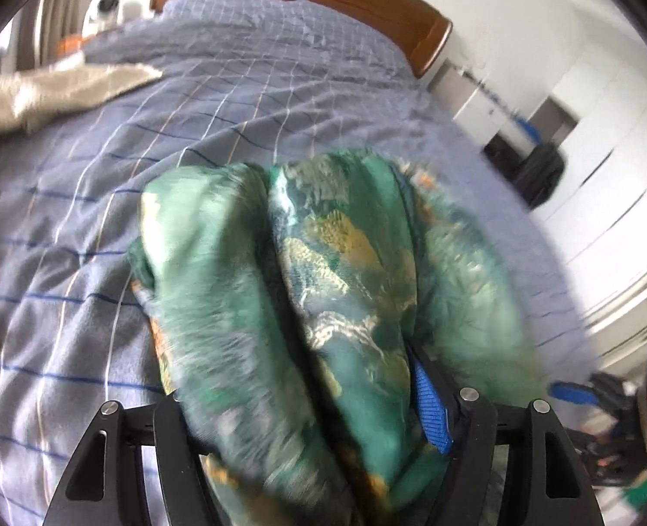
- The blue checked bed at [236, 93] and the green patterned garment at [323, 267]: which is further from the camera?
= blue checked bed
